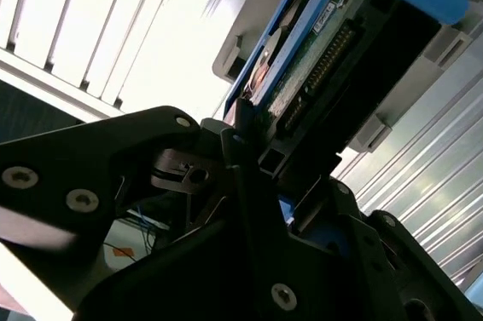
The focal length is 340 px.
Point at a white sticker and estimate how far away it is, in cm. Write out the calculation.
Pixel: (330, 7)
Opposite edges: (315, 31), (333, 2)
Span in pixels = √((333 - 315)² + (31 - 2)²) = 34 px
Actual span ≈ 1.2 cm
Depth = focal length × actual span / span in pixels = 340 × 1.2 / 34 = 12.0 cm
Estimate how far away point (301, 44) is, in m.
0.136
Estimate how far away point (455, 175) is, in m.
0.429
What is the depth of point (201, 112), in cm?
38.8
